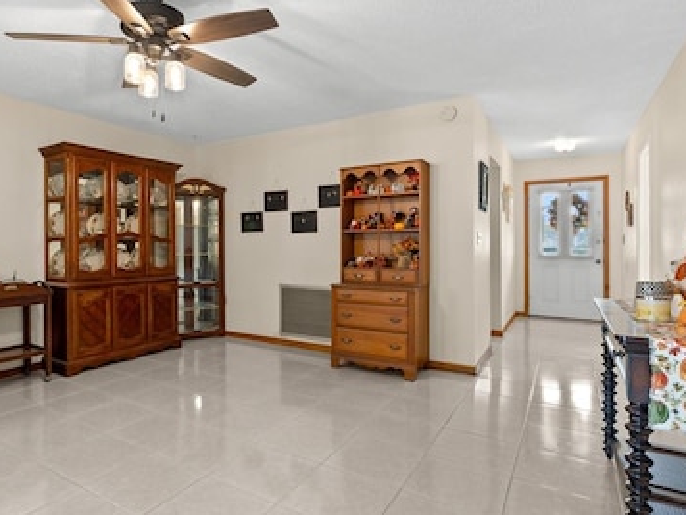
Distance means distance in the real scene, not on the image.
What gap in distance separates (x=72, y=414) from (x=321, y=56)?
3.20m

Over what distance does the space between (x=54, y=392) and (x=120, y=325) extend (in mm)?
1022

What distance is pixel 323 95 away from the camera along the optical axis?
13.7 ft

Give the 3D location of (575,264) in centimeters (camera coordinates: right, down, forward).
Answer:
(342, 9, 758)

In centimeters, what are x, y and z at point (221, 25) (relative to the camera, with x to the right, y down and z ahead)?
(-60, -112, 204)

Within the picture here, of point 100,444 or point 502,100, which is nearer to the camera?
point 100,444

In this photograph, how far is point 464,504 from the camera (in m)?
2.24

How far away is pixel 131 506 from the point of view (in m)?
1.94

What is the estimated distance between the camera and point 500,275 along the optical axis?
248 inches

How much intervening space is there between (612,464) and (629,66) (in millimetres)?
2922

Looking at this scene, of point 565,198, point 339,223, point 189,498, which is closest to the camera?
point 189,498

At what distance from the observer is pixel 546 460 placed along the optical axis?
2.76 meters

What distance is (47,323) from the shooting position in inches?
142

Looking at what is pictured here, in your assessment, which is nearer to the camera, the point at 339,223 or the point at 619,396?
the point at 619,396

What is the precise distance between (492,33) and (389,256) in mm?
2227

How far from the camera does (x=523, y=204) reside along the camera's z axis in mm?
7831

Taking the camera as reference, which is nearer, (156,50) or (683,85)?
(156,50)

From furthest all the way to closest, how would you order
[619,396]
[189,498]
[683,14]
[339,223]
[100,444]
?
1. [339,223]
2. [619,396]
3. [683,14]
4. [100,444]
5. [189,498]

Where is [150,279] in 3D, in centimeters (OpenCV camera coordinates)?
(-218, 24, 462)

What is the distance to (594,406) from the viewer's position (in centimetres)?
372

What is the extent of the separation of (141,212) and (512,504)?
4096 mm

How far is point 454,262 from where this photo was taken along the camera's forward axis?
15.0 feet

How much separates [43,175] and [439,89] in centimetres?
390
